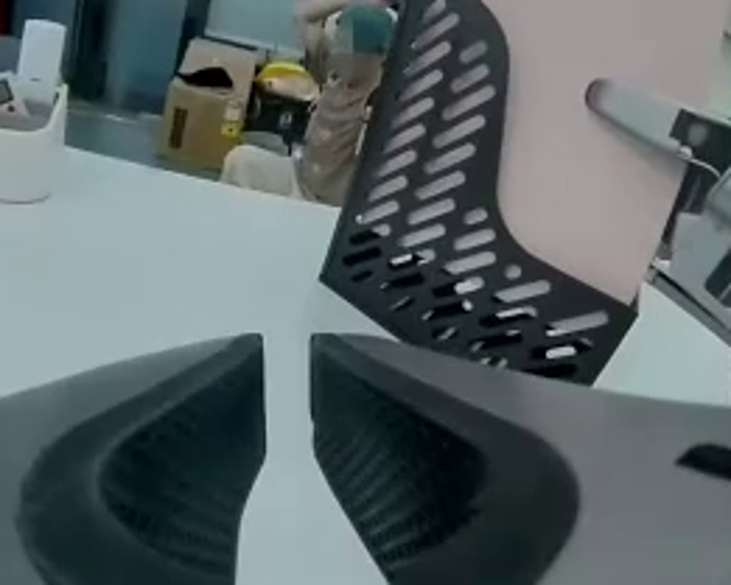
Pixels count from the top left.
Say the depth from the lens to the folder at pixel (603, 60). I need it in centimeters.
26.4 centimeters
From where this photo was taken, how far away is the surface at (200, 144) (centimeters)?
224.4 centimeters
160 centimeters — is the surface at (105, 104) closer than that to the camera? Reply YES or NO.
NO
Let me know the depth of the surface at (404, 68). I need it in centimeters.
32.9 centimeters
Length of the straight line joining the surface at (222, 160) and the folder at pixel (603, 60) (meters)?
2.389 meters
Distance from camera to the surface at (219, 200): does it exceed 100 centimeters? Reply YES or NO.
NO
